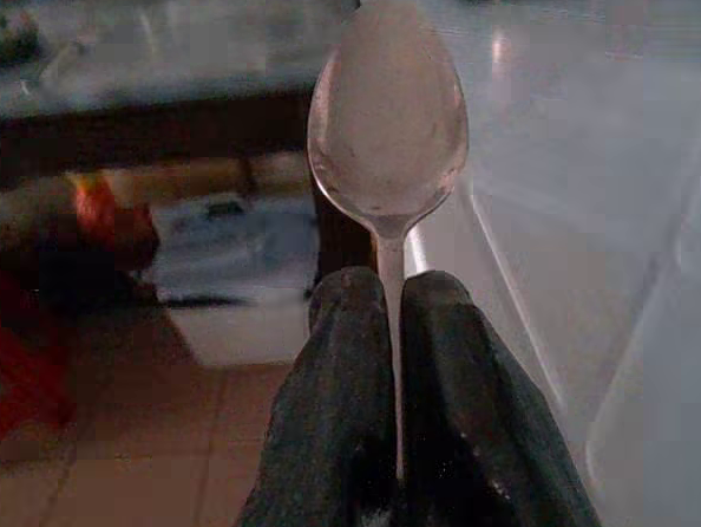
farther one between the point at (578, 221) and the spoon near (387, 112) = point at (578, 221)
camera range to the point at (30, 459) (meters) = 0.930
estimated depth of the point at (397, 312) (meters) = 0.097
